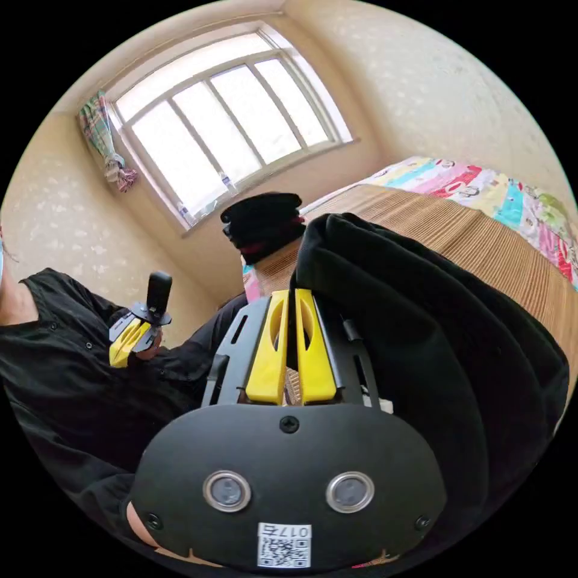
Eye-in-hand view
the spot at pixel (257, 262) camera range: 32 inches
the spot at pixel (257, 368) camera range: 3 inches
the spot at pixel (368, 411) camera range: 2 inches
